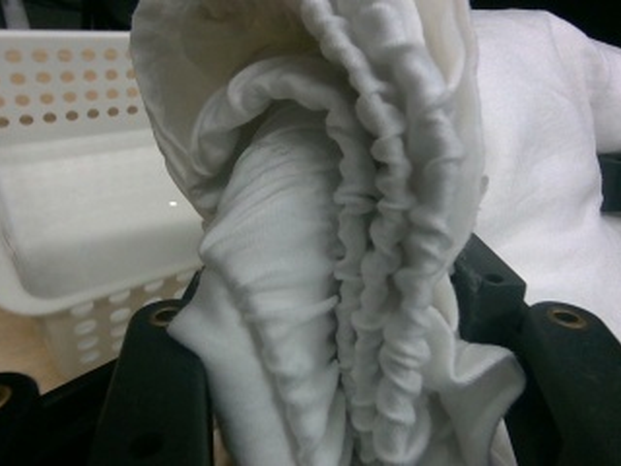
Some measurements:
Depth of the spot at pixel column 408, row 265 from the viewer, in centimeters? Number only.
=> 6.4
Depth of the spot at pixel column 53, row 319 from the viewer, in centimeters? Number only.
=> 15.8
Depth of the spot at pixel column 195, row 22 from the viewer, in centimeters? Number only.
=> 7.4
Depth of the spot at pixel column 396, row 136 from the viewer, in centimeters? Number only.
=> 5.9
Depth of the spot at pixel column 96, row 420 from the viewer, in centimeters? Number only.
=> 6.5
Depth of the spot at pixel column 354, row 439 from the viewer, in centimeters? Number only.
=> 7.3
